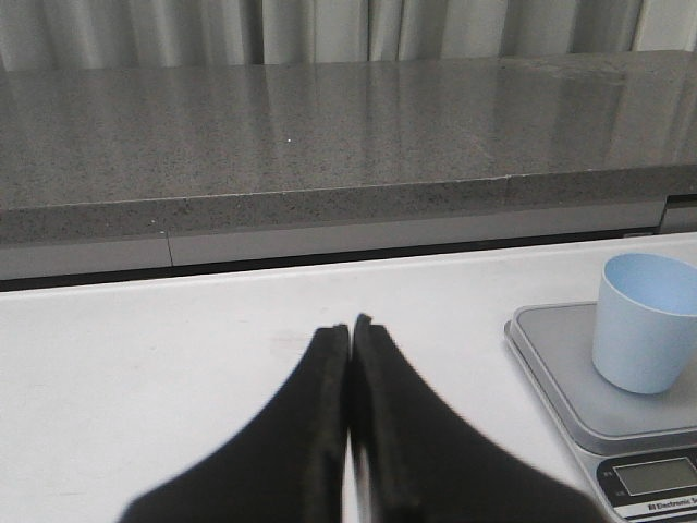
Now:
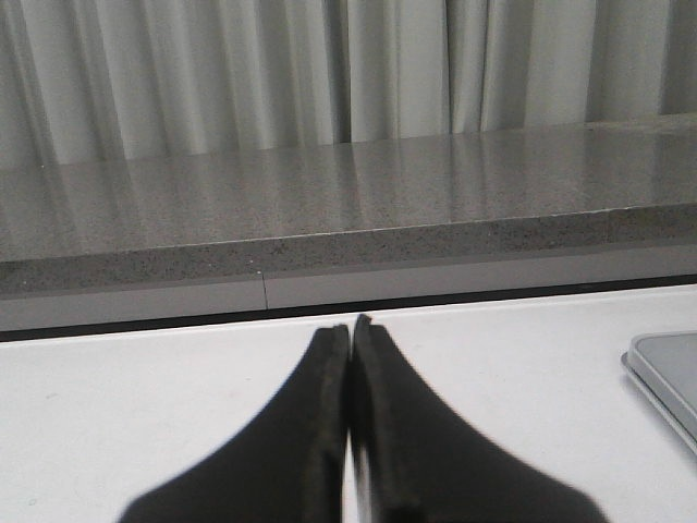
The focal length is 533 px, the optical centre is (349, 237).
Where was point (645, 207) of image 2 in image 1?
[540, 175]
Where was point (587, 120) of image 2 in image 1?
[501, 54]
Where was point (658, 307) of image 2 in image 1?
[542, 268]
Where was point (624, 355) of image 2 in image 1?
[507, 324]
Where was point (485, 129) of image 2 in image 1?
[402, 57]
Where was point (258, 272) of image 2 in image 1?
[161, 232]
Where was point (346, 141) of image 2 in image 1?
[259, 62]
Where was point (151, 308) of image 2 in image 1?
[45, 267]
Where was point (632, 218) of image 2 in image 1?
[528, 184]
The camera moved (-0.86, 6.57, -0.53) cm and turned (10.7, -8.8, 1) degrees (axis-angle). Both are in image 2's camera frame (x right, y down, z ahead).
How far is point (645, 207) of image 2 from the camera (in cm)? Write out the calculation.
In image 1: (540, 175)
Lens distortion: small
Without the rotation = (540, 175) rotated by (-10.7, 8.8, -1) degrees = (637, 270)
Disparity in y = 270 - 207 = 63 px
Pixels from centre = 270 - 237 = 33 px
Depth = (focal length * move down - pixels from centre * move ahead) / disparity = (533 * 6.57 - 33 * (-0.53)) / 63 = (3501.81 - (-17.49)) / 63 = 3519.3 / 63 = 55.9 cm
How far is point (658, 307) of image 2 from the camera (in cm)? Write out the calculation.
In image 1: (542, 268)
Lens distortion: small
Without the rotation = (542, 268) rotated by (-10.7, 8.8, -1) degrees = (650, 372)
Disparity in y = 372 - 307 = 65 px
Pixels from centre = 372 - 237 = 135 px
Depth = (focal length * move down - pixels from centre * move ahead) / disparity = (533 * 6.57 - 135 * (-0.53)) / 65 = (3501.81 - (-71.55)) / 65 = 3573.36 / 65 = 55.0 cm
